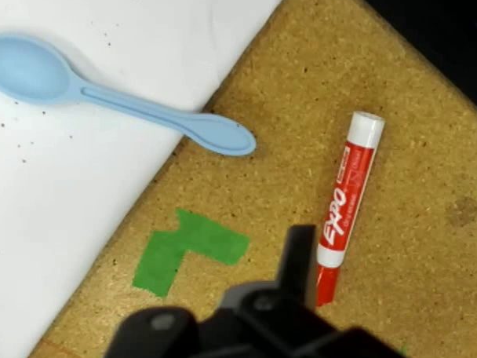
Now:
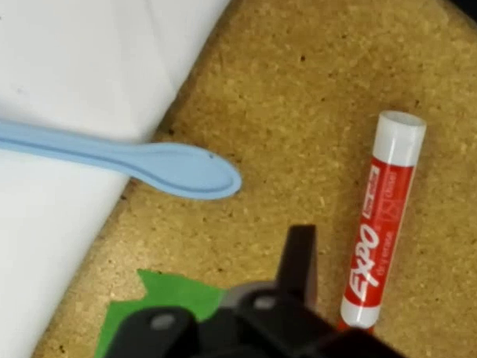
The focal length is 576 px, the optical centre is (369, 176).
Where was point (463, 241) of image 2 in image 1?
[409, 214]
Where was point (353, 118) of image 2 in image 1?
[336, 115]
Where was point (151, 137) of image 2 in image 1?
[200, 111]
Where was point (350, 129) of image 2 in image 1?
[333, 122]
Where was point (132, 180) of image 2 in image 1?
[183, 138]
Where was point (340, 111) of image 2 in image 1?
[327, 108]
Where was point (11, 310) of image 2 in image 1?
[85, 227]
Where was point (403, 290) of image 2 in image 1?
[363, 248]
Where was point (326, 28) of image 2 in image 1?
[323, 51]
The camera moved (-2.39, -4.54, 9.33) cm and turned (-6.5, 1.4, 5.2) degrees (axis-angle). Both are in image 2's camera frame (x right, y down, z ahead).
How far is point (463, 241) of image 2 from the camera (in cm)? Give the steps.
Match in image 1: (409, 214)
Lens distortion: small
Corrected for the turn = (409, 214) rotated by (6.5, -1.4, -5.2) degrees = (395, 146)
Parallax in y = 146 - 241 = -95 px
Pixels from centre = 146 - 176 = -30 px
Depth = (focal length × move down - pixels from centre × move ahead) / parallax = (576 × (-4.54) - (-30) × 9.33) / (-95) = (-2615.04 - (-279.9)) / (-95) = -2335.14 / (-95) = 24.6 cm
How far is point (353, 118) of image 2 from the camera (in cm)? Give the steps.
Match in image 1: (336, 115)
Lens distortion: small
Corrected for the turn = (336, 115) rotated by (6.5, -1.4, -5.2) degrees = (313, 52)
Parallax in y = 52 - 118 = -66 px
Pixels from centre = 52 - 176 = -124 px
Depth = (focal length × move down - pixels from centre × move ahead) / parallax = (576 × (-4.54) - (-124) × 9.33) / (-66) = (-2615.04 - (-1156.92)) / (-66) = -1458.12 / (-66) = 22.1 cm
